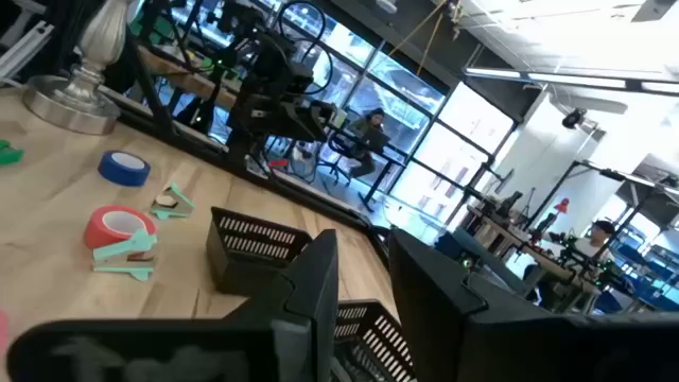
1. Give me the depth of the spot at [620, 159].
Its depth is about 342.7 centimeters.
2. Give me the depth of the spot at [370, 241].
Its depth is about 83.2 centimeters.
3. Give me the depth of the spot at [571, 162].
Its depth is about 372.2 centimeters.
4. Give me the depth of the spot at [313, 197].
Its depth is about 85.1 centimeters.
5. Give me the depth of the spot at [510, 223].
Its depth is about 356.8 centimeters.
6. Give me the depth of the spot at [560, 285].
Its depth is about 288.8 centimeters.
